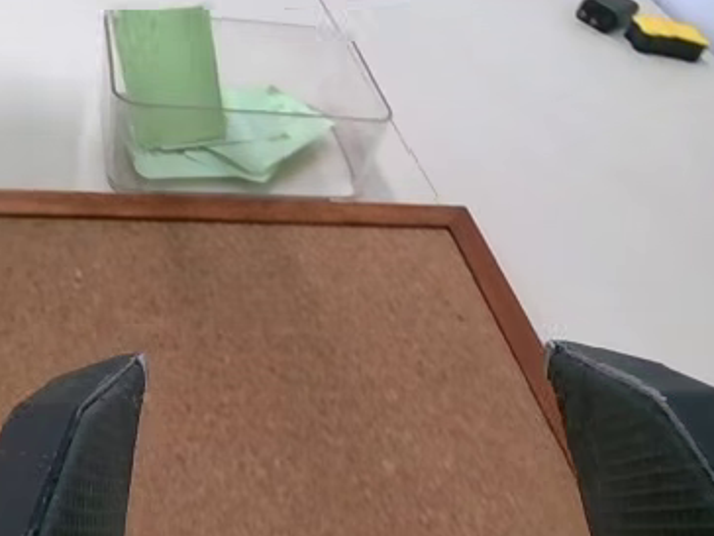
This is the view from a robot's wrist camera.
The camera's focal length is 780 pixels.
the spot at pixel (603, 391) depth: 9.2 cm.
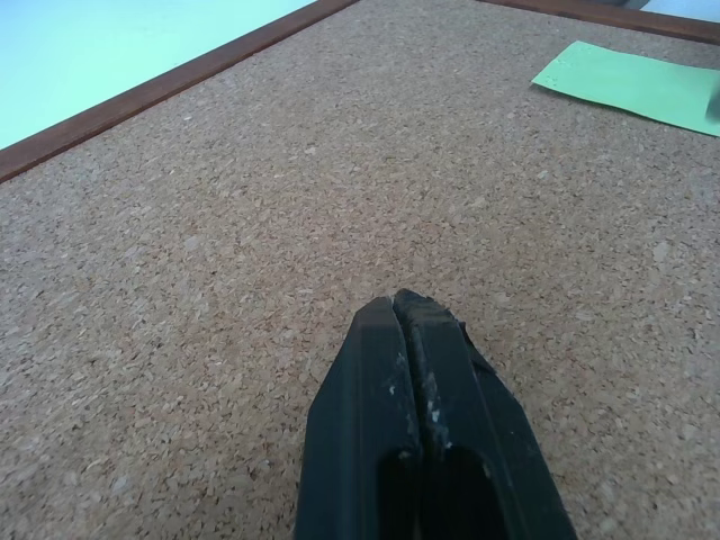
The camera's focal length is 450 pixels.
the spot at pixel (474, 61) depth: 18.9 cm.
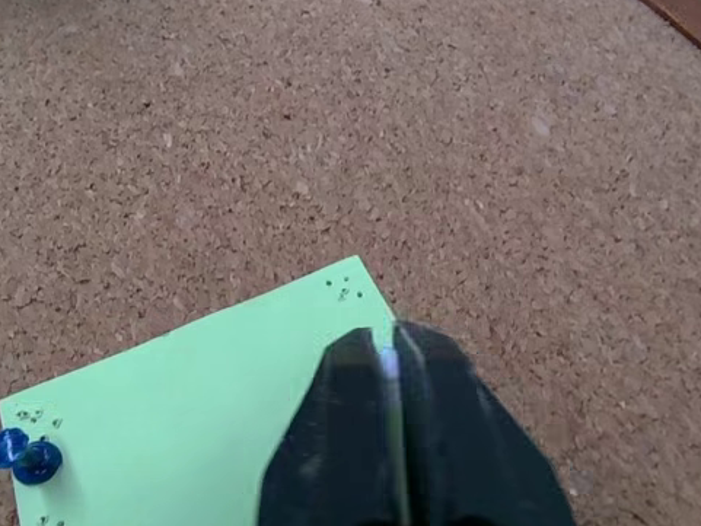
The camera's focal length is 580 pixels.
the spot at pixel (223, 123) depth: 14.2 cm.
